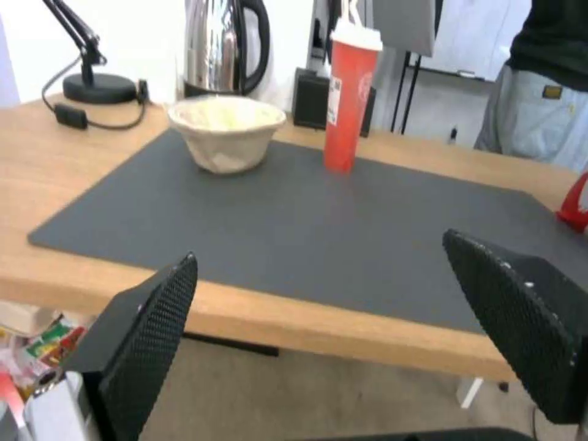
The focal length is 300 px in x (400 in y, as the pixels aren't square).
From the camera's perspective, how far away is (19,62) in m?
0.88

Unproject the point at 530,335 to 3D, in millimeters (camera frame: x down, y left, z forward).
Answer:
(22, -63, 79)

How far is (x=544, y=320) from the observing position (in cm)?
7.4

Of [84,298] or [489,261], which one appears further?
[84,298]

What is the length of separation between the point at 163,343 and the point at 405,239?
37.8 cm

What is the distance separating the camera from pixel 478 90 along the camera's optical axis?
9.745ft

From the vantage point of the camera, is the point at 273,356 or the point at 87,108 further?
the point at 273,356

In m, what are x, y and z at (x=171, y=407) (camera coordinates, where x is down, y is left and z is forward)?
(0.477, 0.420, 1.025)

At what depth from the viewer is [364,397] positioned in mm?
1178

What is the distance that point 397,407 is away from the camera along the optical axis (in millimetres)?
1171

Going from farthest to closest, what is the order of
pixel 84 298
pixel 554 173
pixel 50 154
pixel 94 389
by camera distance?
pixel 554 173 > pixel 50 154 > pixel 84 298 > pixel 94 389

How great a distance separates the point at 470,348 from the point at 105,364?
300 mm

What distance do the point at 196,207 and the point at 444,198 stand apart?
440mm

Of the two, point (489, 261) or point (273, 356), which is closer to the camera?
point (489, 261)

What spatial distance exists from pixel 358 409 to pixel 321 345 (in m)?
1.00

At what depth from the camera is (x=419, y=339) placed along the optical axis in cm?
27.5

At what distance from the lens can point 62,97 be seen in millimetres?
662

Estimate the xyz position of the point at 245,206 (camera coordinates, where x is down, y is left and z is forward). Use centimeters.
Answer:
(-1.7, 6.5, 41.4)

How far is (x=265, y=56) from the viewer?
0.77m

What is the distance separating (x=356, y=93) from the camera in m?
0.50

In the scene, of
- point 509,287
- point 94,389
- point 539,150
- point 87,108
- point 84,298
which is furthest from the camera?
point 539,150

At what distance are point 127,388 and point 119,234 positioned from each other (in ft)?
0.97

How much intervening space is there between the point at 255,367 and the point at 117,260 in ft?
3.26
